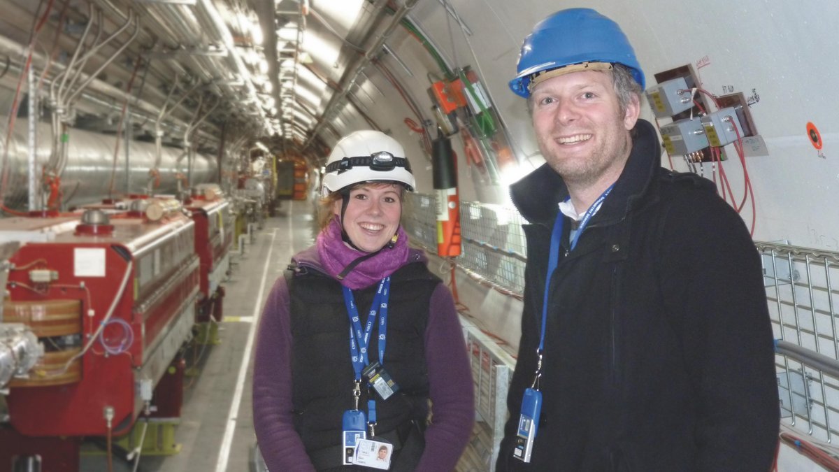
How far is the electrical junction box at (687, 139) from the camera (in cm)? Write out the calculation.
Edges: (662, 144), (704, 130)
Physical size ~ 13.1 cm
Apparent size = sqrt((704 - 662)**2 + (144 - 130)**2) = 44 px
Focal length ~ 750 px
Depth = focal length * physical size / apparent size = 750 * 13.1 / 44 = 223.3 cm
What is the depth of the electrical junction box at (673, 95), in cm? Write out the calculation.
Edges: (650, 106), (690, 89)
Physical size ~ 13.4 cm
Apparent size = sqrt((690 - 650)**2 + (106 - 89)**2) = 43 px
Depth = focal length * physical size / apparent size = 750 * 13.4 / 43 = 233.7 cm
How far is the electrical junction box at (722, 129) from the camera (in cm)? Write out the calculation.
Edges: (705, 134), (739, 121)
Physical size ~ 10.3 cm
Apparent size = sqrt((739 - 705)**2 + (134 - 121)**2) = 36 px
Depth = focal length * physical size / apparent size = 750 * 10.3 / 36 = 214.6 cm
